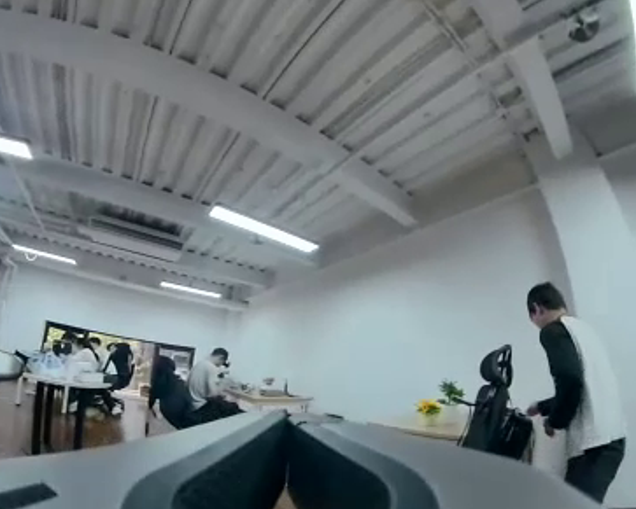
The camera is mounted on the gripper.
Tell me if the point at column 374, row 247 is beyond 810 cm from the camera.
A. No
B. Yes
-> A
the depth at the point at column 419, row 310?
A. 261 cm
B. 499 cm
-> A
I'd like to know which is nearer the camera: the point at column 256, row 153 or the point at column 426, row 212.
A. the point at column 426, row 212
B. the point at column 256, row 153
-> B
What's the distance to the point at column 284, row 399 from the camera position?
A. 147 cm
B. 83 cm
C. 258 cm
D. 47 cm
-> C
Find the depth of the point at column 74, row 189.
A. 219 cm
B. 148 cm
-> A
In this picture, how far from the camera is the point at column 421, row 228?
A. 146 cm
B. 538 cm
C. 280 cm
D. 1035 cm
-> C
